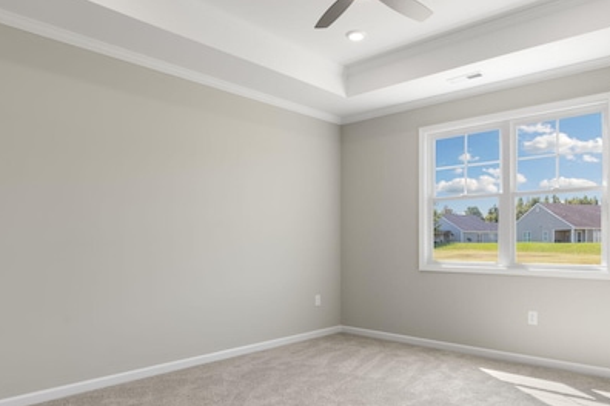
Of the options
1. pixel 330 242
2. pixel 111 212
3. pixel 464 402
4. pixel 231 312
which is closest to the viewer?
pixel 464 402

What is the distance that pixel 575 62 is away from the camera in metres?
3.77

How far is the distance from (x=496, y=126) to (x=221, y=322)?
3.26m

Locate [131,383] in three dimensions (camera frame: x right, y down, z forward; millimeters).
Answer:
(-1343, 1425, 3594)

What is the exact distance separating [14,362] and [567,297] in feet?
14.0

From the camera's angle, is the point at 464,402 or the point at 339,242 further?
the point at 339,242

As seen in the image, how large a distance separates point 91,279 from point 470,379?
10.1 feet

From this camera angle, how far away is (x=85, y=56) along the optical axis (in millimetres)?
3636

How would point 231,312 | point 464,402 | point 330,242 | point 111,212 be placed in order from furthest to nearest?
point 330,242 → point 231,312 → point 111,212 → point 464,402

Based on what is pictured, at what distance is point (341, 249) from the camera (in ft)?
18.2

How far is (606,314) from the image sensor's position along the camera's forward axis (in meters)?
3.55

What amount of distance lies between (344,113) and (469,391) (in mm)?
3359

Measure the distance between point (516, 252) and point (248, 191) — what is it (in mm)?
2682

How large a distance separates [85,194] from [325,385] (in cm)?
233

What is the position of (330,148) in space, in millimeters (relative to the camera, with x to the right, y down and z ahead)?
(325, -639, 5543)

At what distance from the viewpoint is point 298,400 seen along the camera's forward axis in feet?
10.3

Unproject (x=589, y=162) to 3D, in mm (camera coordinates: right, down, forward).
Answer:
(2475, -349, 3841)

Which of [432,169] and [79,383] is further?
[432,169]

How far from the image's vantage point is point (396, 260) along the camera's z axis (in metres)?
5.02

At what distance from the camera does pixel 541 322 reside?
3.90 m

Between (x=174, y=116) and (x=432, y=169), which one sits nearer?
(x=174, y=116)

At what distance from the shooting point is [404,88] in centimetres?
445

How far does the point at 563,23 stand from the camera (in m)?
3.34
